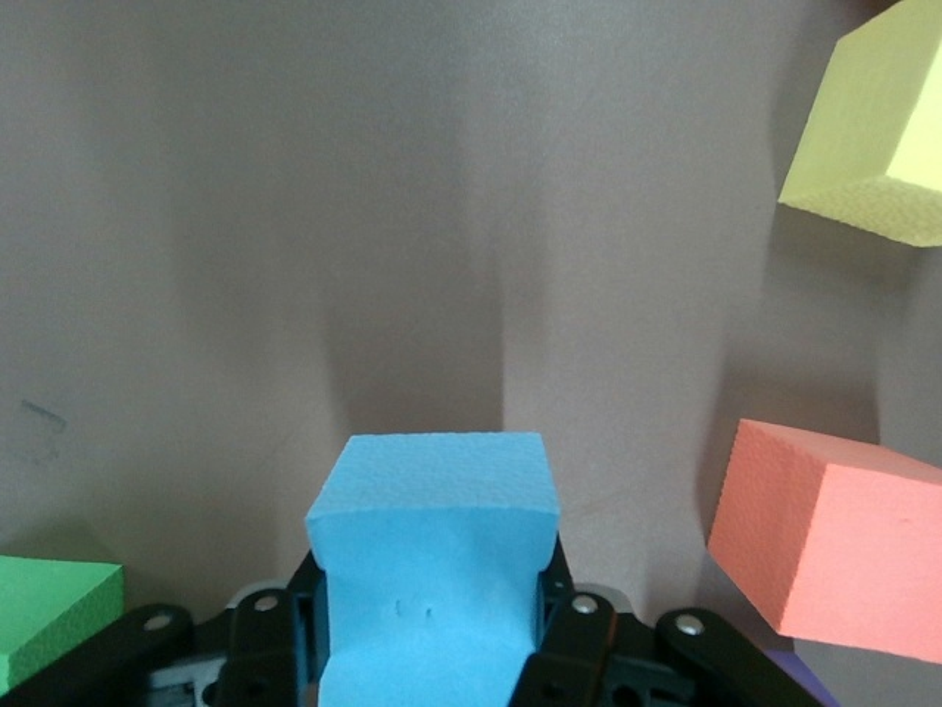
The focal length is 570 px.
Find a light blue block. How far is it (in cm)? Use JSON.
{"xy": [433, 526], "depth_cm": 12.7}
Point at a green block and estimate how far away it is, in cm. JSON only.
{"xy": [56, 603], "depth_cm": 21.6}
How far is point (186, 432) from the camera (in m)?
0.237
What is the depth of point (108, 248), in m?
0.226
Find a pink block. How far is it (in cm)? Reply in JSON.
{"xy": [826, 533], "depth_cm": 18.0}
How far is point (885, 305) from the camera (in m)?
0.229
